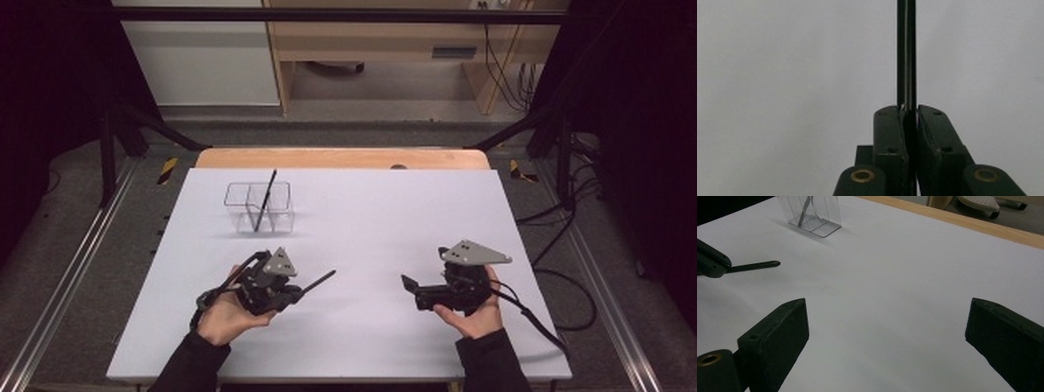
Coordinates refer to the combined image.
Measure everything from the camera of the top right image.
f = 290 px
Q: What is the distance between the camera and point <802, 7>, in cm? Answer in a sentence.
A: The distance from the camera to point <802, 7> is 20.4 centimeters.
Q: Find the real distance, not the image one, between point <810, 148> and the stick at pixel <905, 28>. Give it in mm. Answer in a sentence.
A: The distance of point <810, 148> from the stick at pixel <905, 28> is about 104 millimeters.
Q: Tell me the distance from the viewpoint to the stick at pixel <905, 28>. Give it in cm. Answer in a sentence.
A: The range from the camera to the stick at pixel <905, 28> is 9.4 centimeters.
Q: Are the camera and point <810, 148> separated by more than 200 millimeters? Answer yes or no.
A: No.
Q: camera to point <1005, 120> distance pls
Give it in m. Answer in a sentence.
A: The camera sees point <1005, 120> at a depth of 0.171 meters.
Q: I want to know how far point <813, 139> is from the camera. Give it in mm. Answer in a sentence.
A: From the lens, point <813, 139> is about 172 millimeters away.
